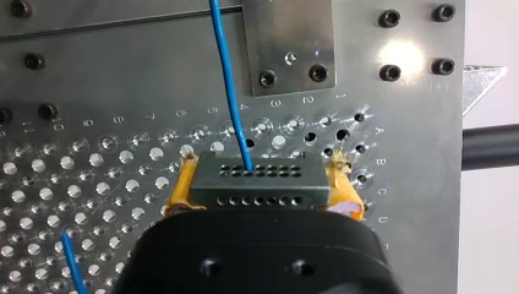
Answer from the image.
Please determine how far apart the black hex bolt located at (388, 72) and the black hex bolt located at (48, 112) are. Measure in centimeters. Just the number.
21.1
